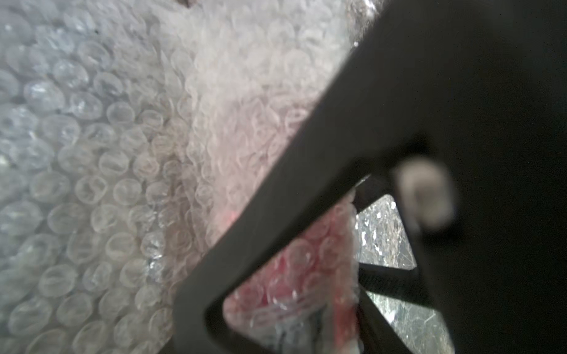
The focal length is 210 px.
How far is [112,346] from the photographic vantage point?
0.077m

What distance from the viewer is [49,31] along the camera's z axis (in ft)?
0.227

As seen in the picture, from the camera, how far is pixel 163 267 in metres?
0.086

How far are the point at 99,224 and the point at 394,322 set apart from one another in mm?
188

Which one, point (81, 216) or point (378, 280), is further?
point (378, 280)

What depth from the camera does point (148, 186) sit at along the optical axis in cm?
8.3

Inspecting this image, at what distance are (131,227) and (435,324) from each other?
23.4cm

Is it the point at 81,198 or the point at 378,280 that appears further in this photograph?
the point at 378,280

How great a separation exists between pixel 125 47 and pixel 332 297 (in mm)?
110

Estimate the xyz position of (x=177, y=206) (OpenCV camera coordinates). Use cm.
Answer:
(-4.5, 1.2, 8.8)

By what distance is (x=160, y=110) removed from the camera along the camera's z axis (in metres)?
0.083

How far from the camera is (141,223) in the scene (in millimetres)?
82

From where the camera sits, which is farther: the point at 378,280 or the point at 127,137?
the point at 378,280

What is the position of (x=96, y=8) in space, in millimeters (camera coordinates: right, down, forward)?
(-69, -59, 76)

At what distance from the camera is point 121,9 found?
7.9cm

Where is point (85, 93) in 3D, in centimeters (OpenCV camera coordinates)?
(-6.9, -2.7, 7.2)

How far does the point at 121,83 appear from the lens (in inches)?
3.03

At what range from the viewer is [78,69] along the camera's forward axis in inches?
2.82

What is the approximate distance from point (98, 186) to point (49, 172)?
0.043 ft

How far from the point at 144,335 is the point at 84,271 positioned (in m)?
0.032
